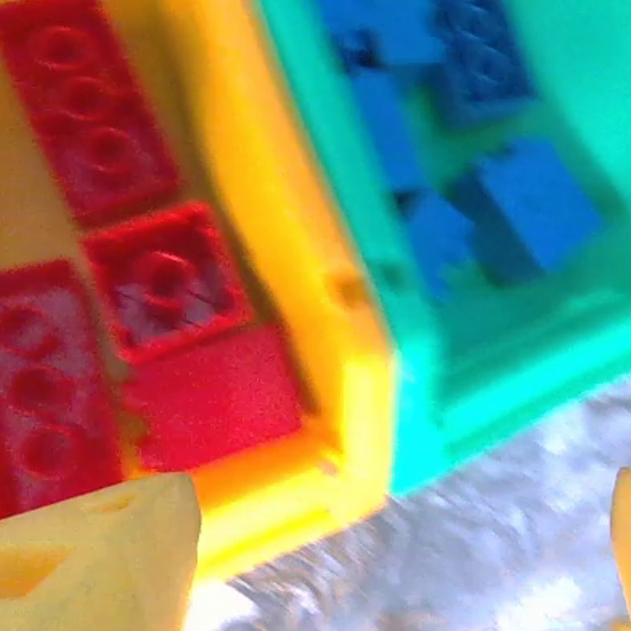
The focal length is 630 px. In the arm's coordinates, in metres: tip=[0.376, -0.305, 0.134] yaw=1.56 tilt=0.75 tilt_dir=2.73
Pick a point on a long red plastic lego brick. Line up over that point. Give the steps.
Long red plastic lego brick: at (105, 146)
Where the gripper would land: (305, 469)
Offset right in the image ≈ -0.056 m
Offset up in the image ≈ 0.087 m
Image right, in the arm's axes = (cos(yaw), sin(yaw)) = (cos(1.56), sin(1.56)) = (0.011, 1.000)
Image up, in the arm's axes = (-sin(yaw), cos(yaw)) = (-1.000, 0.011)
Move = offset right · image right + offset up · image up = -0.056 · (0.011, 1.000) + 0.087 · (-1.000, 0.011) = (-0.088, -0.055) m
Goal = tip + move = (0.376, -0.305) + (-0.088, -0.055) = (0.288, -0.360) m
Length of the move = √((-0.088)² + (-0.055)²) = 0.104 m
Lined up to begin with (within 0.02 m)? 0.104 ≥ 0.02, so no
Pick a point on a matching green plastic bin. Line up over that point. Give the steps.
Matching green plastic bin: at (498, 355)
Where the gripper would land: (305, 469)
Offset right in the image ≈ 0.060 m
Offset up in the image ≈ 0.031 m
Image right, in the arm's axes = (cos(yaw), sin(yaw)) = (cos(1.56), sin(1.56)) = (0.011, 1.000)
Image up, in the arm's axes = (-sin(yaw), cos(yaw)) = (-1.000, 0.011)
Move = offset right · image right + offset up · image up = 0.060 · (0.011, 1.000) + 0.031 · (-1.000, 0.011) = (-0.030, 0.060) m
Goal = tip + move = (0.376, -0.305) + (-0.030, 0.060) = (0.346, -0.245) m
Length of the move = √((-0.030)² + 0.060²) = 0.067 m
Lined up to begin with (within 0.02 m)? 0.067 ≥ 0.02, so no
